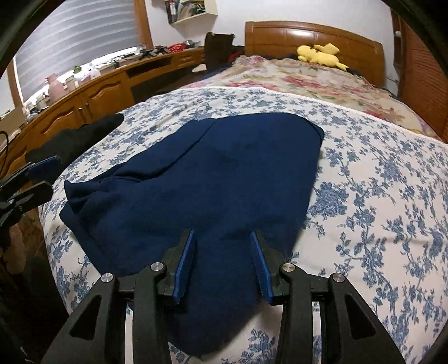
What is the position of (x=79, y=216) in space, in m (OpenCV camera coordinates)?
(-0.163, 0.033, 0.147)

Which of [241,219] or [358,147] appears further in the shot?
[358,147]

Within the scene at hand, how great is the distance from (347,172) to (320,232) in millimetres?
137

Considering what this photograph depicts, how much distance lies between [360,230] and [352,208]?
36 mm

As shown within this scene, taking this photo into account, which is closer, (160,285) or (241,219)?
(160,285)

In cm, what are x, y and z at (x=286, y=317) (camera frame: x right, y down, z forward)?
(2.3, 4.7, 4.7)

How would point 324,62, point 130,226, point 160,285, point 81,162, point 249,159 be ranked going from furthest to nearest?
point 324,62
point 81,162
point 249,159
point 130,226
point 160,285

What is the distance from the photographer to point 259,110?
0.428 meters

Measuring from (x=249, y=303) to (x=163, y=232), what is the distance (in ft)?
0.304

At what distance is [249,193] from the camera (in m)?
0.174

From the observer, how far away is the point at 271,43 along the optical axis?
1300mm

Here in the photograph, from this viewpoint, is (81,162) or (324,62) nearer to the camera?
(81,162)

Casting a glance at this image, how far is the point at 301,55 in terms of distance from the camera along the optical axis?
3.736 ft

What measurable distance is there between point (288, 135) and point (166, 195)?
18.9cm

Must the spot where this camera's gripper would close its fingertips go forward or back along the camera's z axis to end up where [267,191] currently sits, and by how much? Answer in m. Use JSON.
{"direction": "forward", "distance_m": 0.047}

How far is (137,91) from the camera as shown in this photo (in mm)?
1145

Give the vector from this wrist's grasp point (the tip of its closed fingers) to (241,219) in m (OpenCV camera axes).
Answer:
(0.015, -0.008, 0.024)

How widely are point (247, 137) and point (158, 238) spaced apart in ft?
0.567

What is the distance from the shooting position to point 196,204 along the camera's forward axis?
16.3 centimetres

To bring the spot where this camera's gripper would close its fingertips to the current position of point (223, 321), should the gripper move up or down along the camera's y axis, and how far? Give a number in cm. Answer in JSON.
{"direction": "down", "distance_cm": 5.4}

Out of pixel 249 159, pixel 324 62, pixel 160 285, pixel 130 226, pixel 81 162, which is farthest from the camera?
pixel 324 62

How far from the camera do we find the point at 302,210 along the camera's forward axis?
171 mm

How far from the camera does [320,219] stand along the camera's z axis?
0.181 m

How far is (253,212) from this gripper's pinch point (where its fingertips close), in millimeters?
42

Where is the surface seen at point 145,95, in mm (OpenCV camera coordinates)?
(-648, -768, 1226)

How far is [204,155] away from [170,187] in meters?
0.064

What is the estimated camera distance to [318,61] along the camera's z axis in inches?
41.40
